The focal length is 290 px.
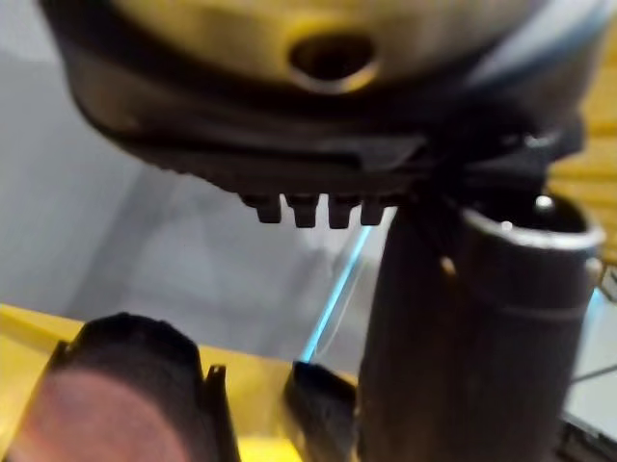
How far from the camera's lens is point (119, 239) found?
67.0 centimetres

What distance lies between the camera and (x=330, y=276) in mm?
1058

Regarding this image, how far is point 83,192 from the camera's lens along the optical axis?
612mm

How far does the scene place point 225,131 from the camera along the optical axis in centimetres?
4.0

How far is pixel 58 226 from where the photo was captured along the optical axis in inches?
23.77

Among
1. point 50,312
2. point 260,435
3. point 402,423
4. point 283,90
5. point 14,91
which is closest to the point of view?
point 283,90

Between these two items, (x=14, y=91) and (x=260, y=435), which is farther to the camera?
(x=14, y=91)

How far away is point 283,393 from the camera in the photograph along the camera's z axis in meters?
0.412

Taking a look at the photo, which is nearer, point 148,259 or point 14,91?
point 14,91

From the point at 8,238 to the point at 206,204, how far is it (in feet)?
1.279

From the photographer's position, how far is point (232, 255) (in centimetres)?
83.3

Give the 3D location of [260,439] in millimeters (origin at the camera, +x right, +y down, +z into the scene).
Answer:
(-68, 216, 321)

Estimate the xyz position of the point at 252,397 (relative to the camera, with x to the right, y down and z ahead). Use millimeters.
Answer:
(-93, 204, 388)

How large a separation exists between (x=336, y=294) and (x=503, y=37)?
1.081 metres

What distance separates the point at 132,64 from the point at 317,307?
41.58 inches

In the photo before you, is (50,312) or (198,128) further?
(50,312)

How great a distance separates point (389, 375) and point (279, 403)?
15.53 inches

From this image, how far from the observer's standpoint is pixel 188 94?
3.7cm

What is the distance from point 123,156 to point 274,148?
75.6cm

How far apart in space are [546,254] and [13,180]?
819 mm

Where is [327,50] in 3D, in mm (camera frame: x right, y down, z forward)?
(1, -25, 37)

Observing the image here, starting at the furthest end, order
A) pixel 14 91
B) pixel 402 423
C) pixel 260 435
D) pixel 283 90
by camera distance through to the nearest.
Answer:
pixel 14 91 → pixel 260 435 → pixel 402 423 → pixel 283 90

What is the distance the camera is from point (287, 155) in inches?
1.69
